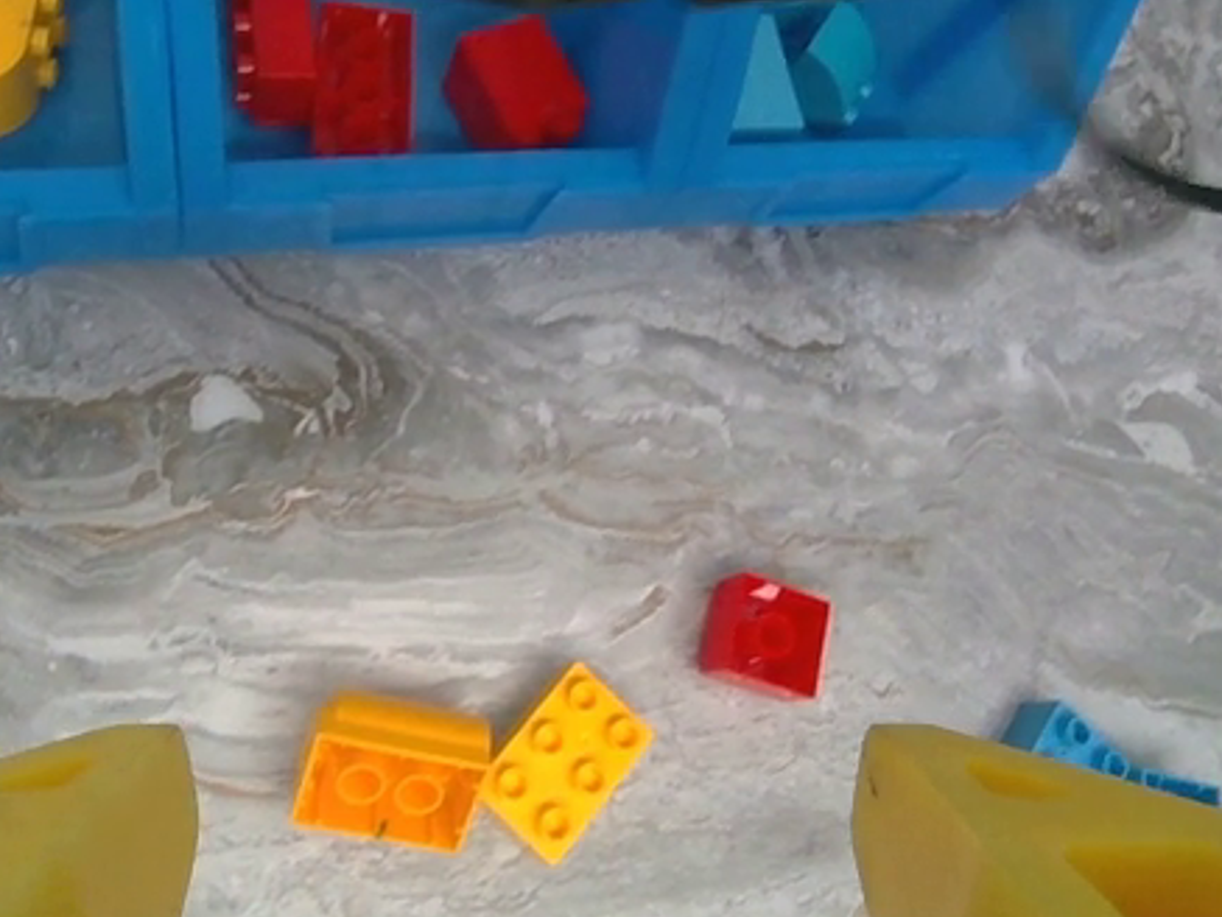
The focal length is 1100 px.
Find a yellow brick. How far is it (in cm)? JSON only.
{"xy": [555, 778], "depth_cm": 31.0}
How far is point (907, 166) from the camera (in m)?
0.37
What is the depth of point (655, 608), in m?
0.36
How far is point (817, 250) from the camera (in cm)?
42.1
